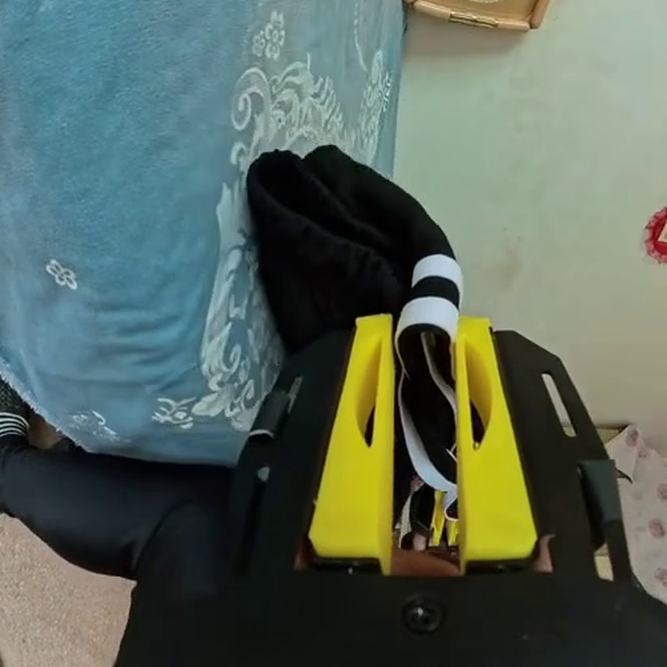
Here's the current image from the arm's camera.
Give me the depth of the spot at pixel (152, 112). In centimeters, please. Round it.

14

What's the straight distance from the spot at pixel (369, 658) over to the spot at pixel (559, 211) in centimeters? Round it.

119

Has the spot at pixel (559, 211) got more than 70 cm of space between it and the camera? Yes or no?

Yes.

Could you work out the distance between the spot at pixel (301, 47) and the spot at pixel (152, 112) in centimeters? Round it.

19

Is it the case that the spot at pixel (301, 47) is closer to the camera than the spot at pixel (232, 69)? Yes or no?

No.

